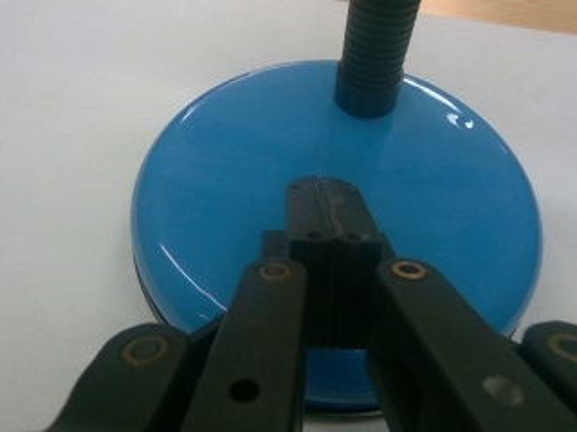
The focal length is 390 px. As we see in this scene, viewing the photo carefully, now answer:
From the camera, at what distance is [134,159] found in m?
0.168

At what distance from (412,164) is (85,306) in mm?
120

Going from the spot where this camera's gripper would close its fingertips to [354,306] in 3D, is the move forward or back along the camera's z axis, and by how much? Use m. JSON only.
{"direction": "back", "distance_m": 0.032}

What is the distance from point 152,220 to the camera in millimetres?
121

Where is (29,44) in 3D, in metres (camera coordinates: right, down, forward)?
(-0.144, -0.096, 0.217)

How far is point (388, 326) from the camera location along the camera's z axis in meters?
0.068

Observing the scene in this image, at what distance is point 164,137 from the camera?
0.459ft

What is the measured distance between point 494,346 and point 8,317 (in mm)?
140

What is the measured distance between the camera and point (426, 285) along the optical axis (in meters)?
0.068

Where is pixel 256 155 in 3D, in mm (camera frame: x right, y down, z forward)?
(-11, -21, 135)

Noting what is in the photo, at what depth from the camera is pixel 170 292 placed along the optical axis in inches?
4.38

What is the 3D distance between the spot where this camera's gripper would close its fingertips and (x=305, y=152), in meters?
0.038

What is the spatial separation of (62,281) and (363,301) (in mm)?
107

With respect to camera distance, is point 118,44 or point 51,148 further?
point 118,44

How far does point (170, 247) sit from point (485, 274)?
3.64 inches

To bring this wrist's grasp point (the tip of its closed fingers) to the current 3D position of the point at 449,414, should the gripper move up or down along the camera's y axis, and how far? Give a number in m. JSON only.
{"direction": "down", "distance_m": 0.018}

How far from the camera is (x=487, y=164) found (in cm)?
13.7

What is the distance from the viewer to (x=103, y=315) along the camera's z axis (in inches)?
5.00

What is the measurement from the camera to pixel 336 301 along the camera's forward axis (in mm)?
80

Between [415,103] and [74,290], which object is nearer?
[74,290]

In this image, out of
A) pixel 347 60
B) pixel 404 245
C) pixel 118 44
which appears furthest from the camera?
pixel 118 44

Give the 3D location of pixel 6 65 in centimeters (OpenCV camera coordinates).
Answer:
(-14.8, -7.9, 20.5)

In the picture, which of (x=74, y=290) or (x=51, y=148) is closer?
(x=74, y=290)

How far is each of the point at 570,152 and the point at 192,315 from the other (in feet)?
0.590

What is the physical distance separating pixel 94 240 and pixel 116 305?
2.9 centimetres

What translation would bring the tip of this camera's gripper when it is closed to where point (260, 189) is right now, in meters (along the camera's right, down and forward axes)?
(-0.018, -0.015, 0.014)

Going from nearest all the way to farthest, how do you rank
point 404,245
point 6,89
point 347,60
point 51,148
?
point 404,245
point 347,60
point 51,148
point 6,89
